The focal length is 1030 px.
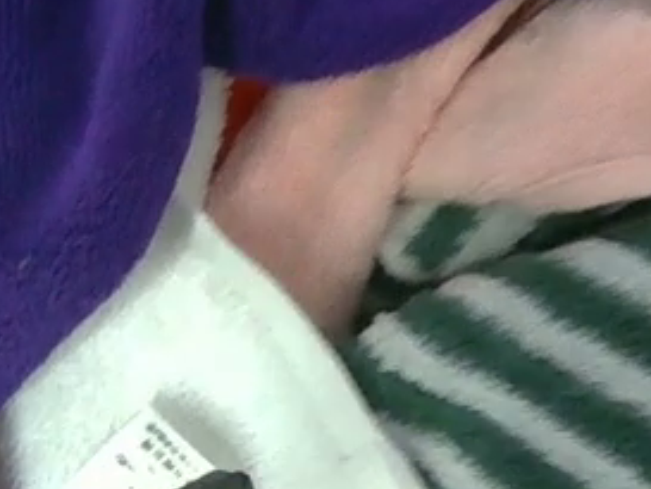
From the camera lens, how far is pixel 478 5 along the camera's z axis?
17.6 centimetres

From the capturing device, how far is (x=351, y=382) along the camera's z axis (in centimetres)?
17.5

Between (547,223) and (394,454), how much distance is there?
47 mm

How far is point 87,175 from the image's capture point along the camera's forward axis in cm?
15.9

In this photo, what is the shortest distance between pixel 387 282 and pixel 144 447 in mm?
51

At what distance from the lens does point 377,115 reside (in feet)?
0.588

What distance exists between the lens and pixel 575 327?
0.164 m

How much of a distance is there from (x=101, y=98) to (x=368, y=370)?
61 millimetres

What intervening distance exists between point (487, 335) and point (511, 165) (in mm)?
29

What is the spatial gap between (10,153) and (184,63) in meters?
0.028

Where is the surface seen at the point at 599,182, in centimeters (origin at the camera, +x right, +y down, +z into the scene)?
(4.6, -1.1, 17.0)

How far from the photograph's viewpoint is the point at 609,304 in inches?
6.39

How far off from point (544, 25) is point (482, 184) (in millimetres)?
32

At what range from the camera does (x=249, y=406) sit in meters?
0.178

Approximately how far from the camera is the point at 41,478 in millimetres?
189

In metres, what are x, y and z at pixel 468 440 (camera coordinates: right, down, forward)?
(0.024, 0.033, 0.171)

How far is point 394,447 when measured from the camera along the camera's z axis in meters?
0.174

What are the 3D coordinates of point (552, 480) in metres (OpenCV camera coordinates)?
(0.037, 0.039, 0.163)
